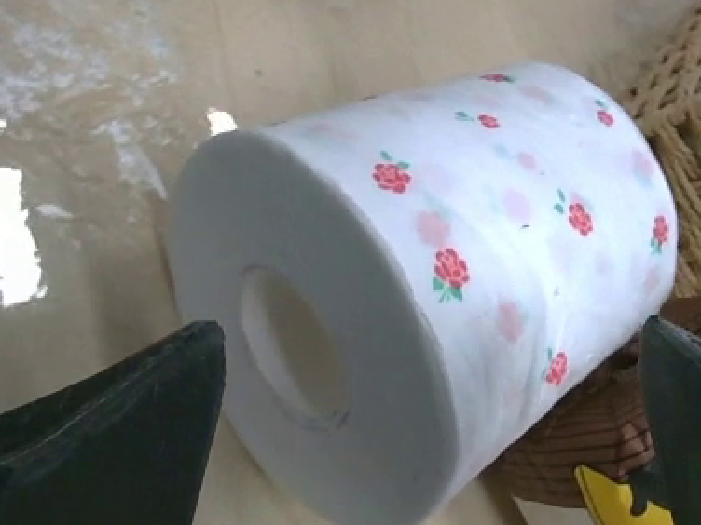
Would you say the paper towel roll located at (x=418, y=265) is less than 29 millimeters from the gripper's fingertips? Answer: yes
